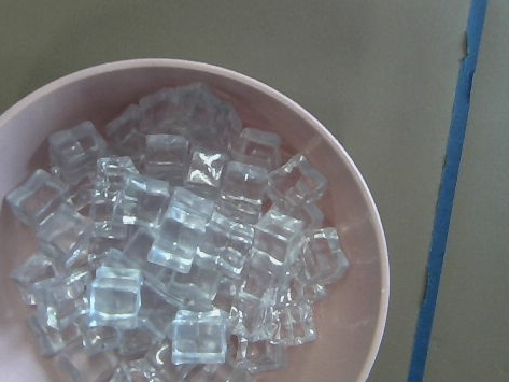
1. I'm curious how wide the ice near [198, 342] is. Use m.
0.024 m
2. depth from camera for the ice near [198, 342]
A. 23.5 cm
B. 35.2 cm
A
